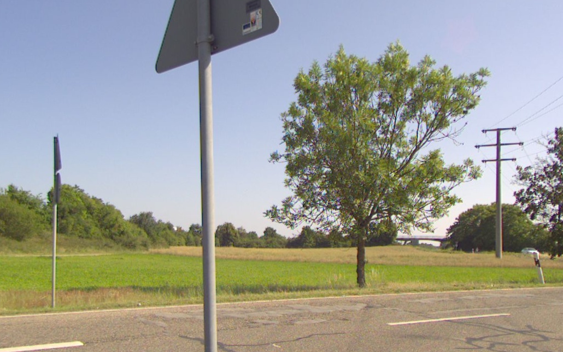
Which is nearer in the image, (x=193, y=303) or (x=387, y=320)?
(x=387, y=320)

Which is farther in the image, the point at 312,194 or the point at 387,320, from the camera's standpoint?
the point at 312,194

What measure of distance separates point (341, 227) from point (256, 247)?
167ft

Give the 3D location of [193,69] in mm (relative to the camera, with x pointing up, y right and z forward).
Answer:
(480, -420, 2572)

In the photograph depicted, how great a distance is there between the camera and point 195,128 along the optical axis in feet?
8.44

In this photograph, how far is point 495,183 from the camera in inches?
2825

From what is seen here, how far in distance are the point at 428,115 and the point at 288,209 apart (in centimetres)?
541

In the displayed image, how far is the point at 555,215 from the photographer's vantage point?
25389mm

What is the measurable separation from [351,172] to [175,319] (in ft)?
27.2

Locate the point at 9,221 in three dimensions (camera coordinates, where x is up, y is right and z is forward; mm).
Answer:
(-4779, -30450, 57494)

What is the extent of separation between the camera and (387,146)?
59.3 feet

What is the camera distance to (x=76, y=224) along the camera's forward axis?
74670 millimetres

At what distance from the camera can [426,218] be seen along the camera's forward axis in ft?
55.0

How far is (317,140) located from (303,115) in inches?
37.0

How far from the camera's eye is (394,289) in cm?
1328

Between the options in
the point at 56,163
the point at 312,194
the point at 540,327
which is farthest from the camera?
the point at 312,194

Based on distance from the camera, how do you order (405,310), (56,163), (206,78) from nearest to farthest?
(206,78) < (405,310) < (56,163)

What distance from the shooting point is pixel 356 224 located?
16.0 metres

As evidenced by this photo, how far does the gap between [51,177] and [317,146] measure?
25.1 feet

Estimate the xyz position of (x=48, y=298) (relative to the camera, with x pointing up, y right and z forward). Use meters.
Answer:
(-2.32, -4.64, 10.20)

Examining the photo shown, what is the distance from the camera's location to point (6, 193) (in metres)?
59.2

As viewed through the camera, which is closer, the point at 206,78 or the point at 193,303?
the point at 206,78

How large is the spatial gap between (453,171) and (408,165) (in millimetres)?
1332
